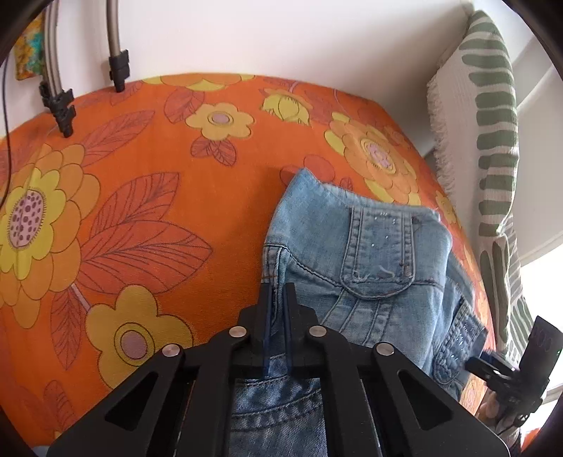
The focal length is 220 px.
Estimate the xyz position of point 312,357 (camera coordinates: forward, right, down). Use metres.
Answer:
(0.067, 0.012, 0.044)

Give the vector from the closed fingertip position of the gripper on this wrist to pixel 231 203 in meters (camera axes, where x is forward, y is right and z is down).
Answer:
(0.016, -0.032, -0.056)

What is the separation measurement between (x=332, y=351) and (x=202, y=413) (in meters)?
0.046

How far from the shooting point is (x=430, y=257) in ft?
0.416

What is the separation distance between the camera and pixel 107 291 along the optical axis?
0.309ft

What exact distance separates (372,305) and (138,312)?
14.0 centimetres

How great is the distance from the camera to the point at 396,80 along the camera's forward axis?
0.322 m

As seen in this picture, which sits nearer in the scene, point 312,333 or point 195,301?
point 312,333

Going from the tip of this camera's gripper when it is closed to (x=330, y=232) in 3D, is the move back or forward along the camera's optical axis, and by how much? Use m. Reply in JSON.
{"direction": "forward", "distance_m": 0.021}

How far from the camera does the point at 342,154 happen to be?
21.7 centimetres

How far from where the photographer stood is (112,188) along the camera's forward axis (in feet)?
0.389

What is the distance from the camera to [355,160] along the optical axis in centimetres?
22.1

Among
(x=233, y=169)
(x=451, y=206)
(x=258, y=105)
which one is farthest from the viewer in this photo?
(x=451, y=206)

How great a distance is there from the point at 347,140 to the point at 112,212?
24.8 centimetres

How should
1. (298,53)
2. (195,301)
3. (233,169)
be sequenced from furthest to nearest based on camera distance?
(298,53) > (233,169) > (195,301)

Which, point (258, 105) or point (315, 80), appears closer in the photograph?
point (258, 105)

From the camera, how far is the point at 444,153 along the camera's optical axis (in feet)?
0.930

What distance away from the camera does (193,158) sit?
15.1 centimetres

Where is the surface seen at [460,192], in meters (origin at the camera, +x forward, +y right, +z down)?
(0.290, 0.335, -0.075)

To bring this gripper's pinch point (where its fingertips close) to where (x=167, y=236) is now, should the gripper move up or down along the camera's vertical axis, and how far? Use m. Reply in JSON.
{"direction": "up", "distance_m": 0.033}

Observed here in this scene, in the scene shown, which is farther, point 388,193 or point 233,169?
point 388,193

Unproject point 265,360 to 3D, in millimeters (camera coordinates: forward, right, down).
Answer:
(68, -4, 45)

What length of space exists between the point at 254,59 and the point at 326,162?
19.9 cm

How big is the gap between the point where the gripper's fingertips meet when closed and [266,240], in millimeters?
31

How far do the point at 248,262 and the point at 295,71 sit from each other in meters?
0.310

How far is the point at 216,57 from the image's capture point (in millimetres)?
211

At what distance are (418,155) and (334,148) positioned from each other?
223 mm
